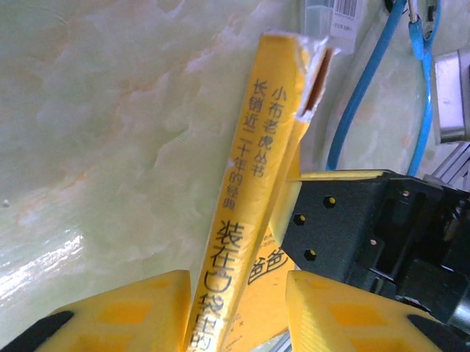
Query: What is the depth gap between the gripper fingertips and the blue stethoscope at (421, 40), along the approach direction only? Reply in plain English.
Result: Counting only the direction the gripper points, the blue stethoscope at (421, 40) is ahead of the jaw tips by 0.198 metres.
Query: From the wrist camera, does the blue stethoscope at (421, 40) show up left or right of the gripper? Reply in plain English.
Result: To line up with the blue stethoscope at (421, 40), the gripper must shift right.
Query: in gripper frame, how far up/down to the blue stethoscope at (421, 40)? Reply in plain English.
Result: For the arm to point straight at the blue stethoscope at (421, 40), its up/down shift in the tool frame is 0.055 metres up.
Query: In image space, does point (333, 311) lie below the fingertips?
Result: Yes.
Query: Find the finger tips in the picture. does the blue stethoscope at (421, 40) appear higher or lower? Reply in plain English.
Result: The blue stethoscope at (421, 40) is higher in the picture.
